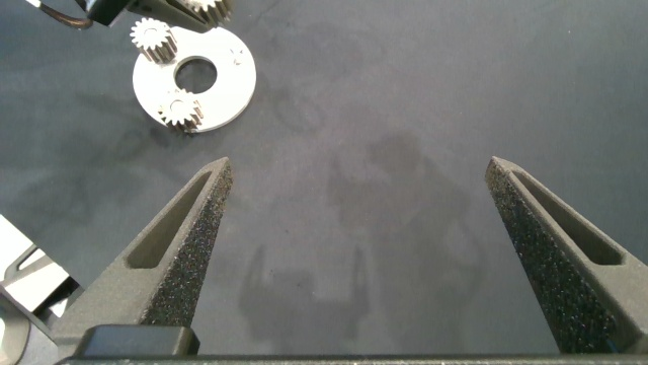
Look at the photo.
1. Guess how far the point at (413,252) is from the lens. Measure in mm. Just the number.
368
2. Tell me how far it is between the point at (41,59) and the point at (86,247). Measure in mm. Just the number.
230
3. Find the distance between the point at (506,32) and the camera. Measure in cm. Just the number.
44.8
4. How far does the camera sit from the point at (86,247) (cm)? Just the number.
33.7
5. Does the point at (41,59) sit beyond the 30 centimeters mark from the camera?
yes
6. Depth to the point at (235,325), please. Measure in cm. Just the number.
33.4
